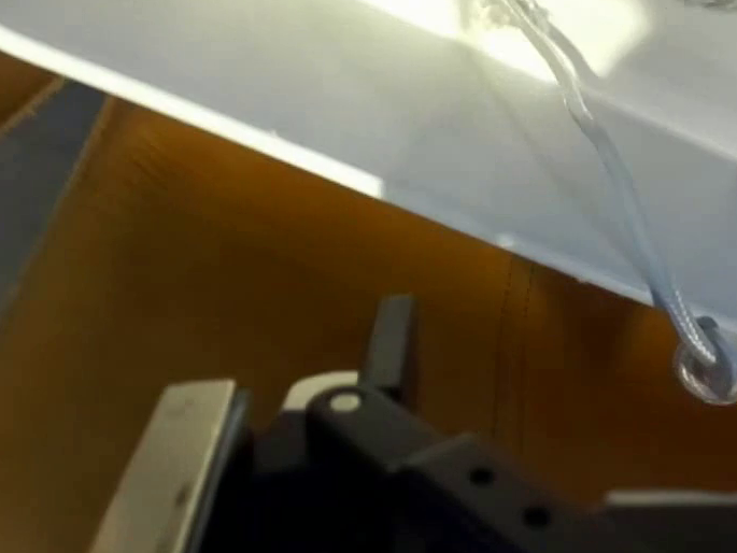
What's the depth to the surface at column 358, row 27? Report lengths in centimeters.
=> The depth is 32.0 centimeters.
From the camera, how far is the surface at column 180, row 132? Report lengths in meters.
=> Depth: 0.350 meters.
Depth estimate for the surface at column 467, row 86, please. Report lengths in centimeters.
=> Close to 31.3 centimeters.
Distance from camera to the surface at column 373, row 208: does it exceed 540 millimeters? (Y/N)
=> N
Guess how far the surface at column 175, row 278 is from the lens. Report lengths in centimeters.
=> It's roughly 29.6 centimeters from the lens.
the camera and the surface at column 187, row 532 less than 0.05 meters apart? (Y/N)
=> N
